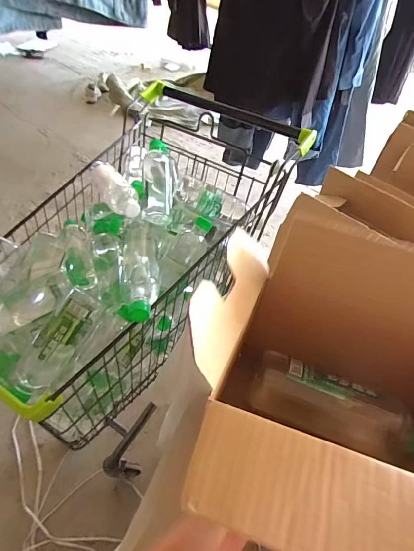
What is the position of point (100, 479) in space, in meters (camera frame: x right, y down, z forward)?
(-0.340, 0.652, 1.066)

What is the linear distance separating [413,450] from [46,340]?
20.35 inches

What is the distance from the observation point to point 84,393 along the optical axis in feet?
1.830

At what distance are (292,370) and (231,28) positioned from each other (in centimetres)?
148.1

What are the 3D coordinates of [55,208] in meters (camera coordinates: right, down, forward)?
(-0.336, -0.150, 0.744)

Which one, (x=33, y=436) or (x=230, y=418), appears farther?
(x=33, y=436)

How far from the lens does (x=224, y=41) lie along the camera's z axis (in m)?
1.382

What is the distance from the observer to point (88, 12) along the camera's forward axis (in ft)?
2.429

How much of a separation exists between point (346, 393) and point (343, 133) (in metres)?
1.655

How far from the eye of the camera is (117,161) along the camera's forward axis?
853mm

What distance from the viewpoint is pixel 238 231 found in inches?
9.89

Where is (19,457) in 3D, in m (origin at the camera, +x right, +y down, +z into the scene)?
(-0.623, 0.604, 1.117)

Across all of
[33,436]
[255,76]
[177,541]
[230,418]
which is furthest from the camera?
[255,76]

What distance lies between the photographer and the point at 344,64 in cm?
137.6

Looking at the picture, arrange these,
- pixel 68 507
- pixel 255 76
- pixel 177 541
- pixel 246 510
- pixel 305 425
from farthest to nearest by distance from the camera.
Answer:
pixel 255 76
pixel 68 507
pixel 305 425
pixel 177 541
pixel 246 510

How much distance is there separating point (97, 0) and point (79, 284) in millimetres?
609

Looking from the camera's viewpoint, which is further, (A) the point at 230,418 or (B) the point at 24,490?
(B) the point at 24,490

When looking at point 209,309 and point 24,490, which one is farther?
point 24,490

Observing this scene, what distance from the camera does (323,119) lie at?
60.05 inches

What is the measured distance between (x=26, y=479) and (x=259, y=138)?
1776mm

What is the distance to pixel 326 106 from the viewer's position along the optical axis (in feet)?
4.870

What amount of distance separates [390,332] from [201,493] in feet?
0.802

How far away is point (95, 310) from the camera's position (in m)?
0.555
